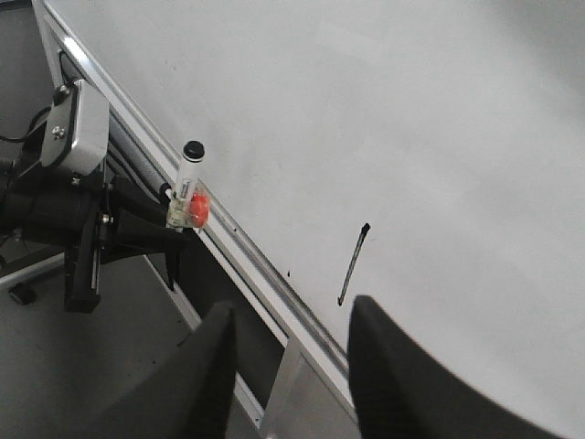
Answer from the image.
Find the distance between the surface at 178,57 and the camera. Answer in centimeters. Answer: 43.6cm
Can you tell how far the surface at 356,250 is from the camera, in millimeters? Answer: 329mm
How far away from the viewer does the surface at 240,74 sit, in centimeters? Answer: 35.9cm
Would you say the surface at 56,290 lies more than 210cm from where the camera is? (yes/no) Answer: no
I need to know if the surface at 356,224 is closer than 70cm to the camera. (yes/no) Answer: yes
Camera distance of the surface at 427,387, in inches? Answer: 2.9in
